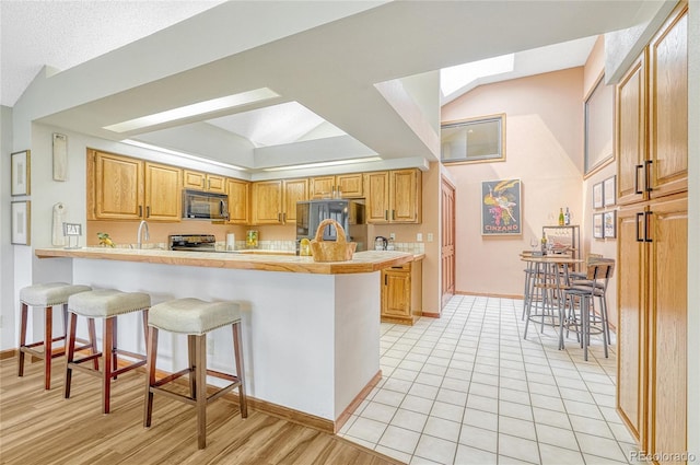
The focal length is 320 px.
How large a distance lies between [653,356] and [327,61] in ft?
7.55

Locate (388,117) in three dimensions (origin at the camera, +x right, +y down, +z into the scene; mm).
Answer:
(342, -1012, 2830)

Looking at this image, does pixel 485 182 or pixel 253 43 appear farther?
pixel 485 182

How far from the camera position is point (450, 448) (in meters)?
1.80

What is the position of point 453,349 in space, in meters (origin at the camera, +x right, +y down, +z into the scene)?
(1.08, 1.22, 3.35)

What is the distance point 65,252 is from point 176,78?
1878 millimetres

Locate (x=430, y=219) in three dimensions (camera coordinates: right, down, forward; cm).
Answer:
(116, -19, 464)

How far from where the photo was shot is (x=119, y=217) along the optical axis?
3654mm

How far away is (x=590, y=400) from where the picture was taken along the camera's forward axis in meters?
2.30

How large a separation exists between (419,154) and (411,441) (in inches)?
130

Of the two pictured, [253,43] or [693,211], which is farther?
[253,43]

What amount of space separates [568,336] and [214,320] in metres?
3.91

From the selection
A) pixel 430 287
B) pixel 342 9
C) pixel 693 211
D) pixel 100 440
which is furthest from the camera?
pixel 430 287

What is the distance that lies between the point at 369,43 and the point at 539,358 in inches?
124

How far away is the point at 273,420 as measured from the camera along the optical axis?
2.06m

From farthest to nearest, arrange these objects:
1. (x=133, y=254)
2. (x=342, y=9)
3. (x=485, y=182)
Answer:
(x=485, y=182)
(x=133, y=254)
(x=342, y=9)

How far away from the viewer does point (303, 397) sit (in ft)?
6.69

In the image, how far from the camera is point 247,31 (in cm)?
177

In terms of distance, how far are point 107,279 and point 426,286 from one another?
3.78 m

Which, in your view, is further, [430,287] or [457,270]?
[457,270]

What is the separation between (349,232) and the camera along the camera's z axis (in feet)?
14.5

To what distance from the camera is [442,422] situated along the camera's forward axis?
2037 millimetres

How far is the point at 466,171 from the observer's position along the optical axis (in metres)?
6.29
